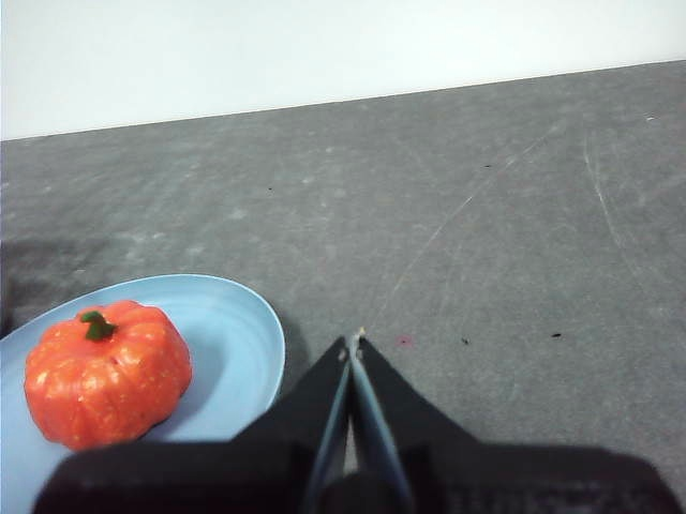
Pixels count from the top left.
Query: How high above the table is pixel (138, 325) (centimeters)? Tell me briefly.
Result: Relative to the table, the height of pixel (138, 325) is 5.7 centimeters.
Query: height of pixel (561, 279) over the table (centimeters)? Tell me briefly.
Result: Pixel (561, 279) is 0.0 centimeters above the table.
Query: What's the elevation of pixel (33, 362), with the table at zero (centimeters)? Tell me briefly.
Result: Pixel (33, 362) is 5.7 centimeters above the table.
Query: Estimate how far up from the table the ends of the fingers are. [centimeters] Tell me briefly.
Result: The fingertips are 11.8 centimeters off the table.
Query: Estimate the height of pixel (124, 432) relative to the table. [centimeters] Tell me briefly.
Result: Relative to the table, the height of pixel (124, 432) is 2.6 centimeters.
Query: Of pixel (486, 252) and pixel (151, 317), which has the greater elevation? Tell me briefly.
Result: Of pixel (486, 252) and pixel (151, 317), pixel (151, 317) is higher.
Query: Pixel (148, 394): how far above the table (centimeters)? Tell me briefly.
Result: Relative to the table, the height of pixel (148, 394) is 3.7 centimeters.
